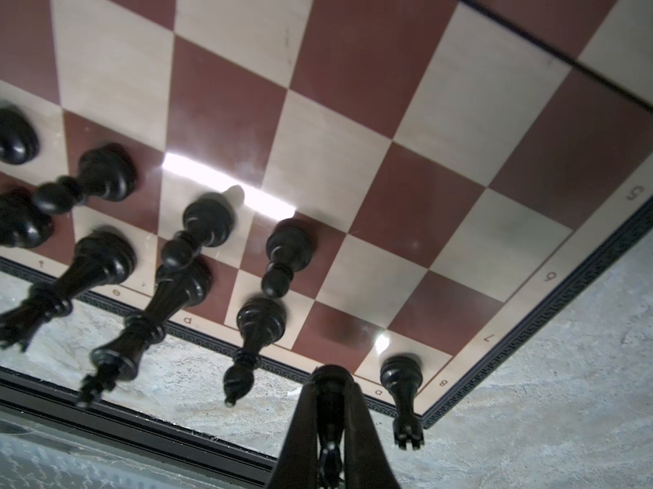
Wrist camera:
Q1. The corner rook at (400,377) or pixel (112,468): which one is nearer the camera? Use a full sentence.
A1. Measured from the camera, the closer of the corner rook at (400,377) and pixel (112,468) is the corner rook at (400,377).

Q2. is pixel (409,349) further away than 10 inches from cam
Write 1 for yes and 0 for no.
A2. 0

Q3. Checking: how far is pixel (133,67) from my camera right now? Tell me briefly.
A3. Pixel (133,67) is at a depth of 3.0 inches.

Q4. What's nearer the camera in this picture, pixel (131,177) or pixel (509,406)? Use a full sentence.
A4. Looking at pixel (131,177) and pixel (509,406), the camera sits closer to pixel (131,177).

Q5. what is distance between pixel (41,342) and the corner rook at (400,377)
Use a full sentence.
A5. The distance separating pixel (41,342) and the corner rook at (400,377) is roughly 8.4 inches.

